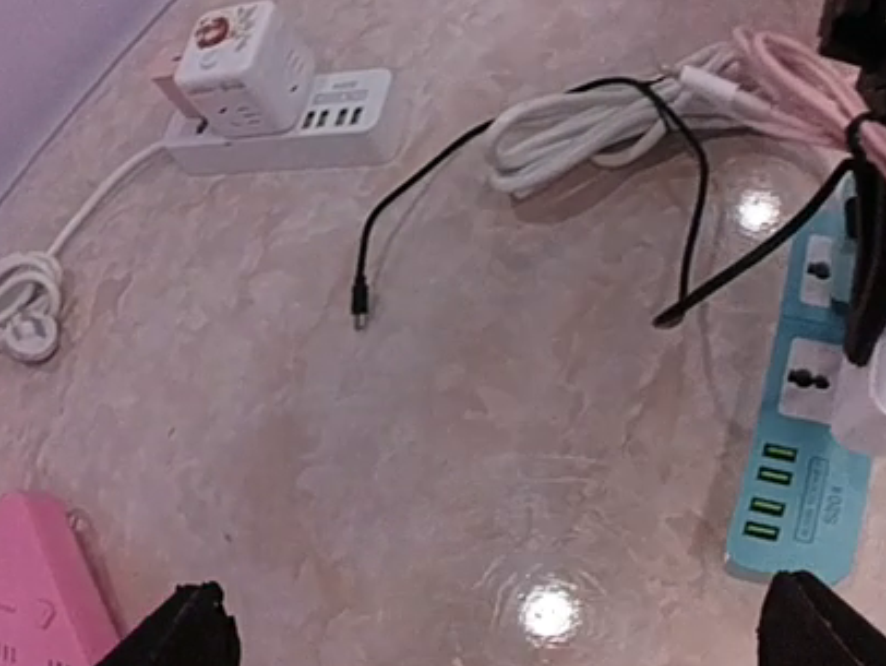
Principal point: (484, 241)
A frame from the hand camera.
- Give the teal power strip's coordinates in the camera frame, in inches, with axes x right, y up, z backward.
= (4.6, -3.9, -10.1)
